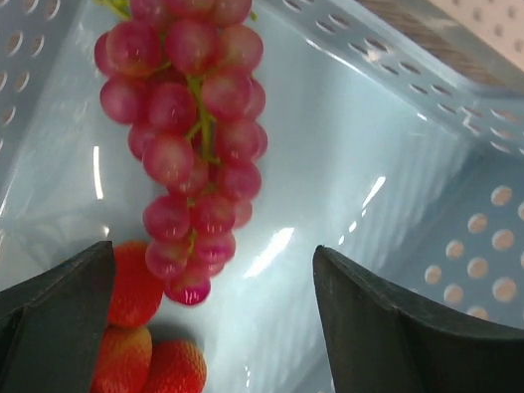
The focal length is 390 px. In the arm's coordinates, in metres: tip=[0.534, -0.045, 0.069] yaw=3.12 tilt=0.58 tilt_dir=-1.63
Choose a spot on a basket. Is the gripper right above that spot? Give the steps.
Basket: at (399, 162)
Going straight down, the gripper lands at: (213, 242)
Gap right in the picture: about 0.087 m
Gap up in the picture: about 0.028 m
Picture right, in the arm's axes = (cos(yaw), sin(yaw)) = (cos(3.12), sin(3.12)) = (-1.000, 0.022)
Picture up, in the arm's axes = (-sin(yaw), cos(yaw)) = (-0.022, -1.000)
Move = gap right * picture right + gap up * picture up = 0.087 * (-1.000, 0.022) + 0.028 * (-0.022, -1.000) = (-0.088, -0.026) m
Target = tip + move = (0.534, -0.045) + (-0.088, -0.026) = (0.446, -0.071) m
Distance to move = sqrt((-0.088)^2 + (-0.026)^2) = 0.092 m
Lined up (within 0.02 m)? 0.092 >= 0.02, so no
